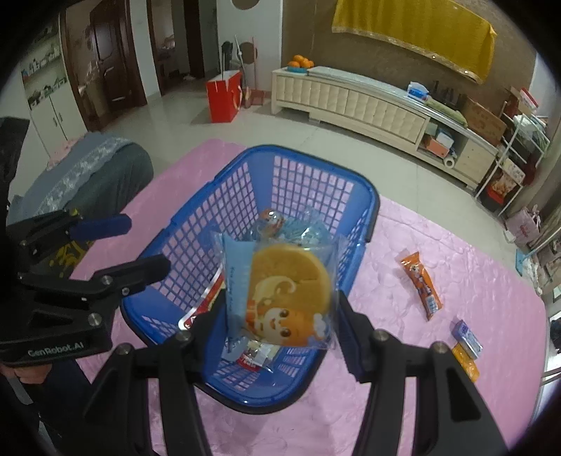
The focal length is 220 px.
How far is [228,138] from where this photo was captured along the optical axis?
129.3cm

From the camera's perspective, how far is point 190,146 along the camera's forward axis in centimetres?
124.7

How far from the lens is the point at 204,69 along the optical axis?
7.715 feet

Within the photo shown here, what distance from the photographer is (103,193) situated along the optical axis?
0.473 meters

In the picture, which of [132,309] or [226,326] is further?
[132,309]

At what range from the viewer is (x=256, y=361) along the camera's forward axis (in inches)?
8.55

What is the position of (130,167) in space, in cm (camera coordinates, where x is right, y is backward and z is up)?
(-48.8, -54.3, 22.8)

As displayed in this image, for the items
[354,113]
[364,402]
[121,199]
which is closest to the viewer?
[364,402]

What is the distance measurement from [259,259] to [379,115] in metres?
1.475

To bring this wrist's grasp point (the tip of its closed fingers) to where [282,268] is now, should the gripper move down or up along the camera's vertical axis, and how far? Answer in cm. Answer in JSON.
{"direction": "up", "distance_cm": 2.2}

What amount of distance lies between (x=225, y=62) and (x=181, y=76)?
6.647ft

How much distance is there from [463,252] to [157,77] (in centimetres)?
325.0

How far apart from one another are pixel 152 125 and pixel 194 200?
197.0 centimetres

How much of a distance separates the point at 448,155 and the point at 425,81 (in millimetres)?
595

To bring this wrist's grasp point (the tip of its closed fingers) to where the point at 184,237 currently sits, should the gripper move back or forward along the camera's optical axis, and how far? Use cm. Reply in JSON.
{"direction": "forward", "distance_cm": 8.6}

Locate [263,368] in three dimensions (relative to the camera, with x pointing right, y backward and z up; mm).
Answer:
(-21, -217, -152)

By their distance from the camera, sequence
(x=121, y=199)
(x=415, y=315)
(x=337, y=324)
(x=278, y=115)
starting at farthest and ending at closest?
(x=278, y=115) → (x=121, y=199) → (x=415, y=315) → (x=337, y=324)

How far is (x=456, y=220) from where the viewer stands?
95.7cm

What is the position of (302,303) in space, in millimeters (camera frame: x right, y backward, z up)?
(9, -91, -29)

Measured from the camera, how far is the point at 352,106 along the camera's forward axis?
3.890 feet

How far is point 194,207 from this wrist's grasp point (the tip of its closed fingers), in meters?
0.142

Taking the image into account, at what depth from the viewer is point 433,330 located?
0.245 meters

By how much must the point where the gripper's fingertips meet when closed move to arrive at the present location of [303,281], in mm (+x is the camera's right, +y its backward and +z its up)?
(9, 34, 17)

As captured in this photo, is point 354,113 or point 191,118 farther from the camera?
point 191,118

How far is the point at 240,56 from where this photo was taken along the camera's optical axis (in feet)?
4.456

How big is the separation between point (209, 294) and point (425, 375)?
0.238m

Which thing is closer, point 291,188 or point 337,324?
point 337,324
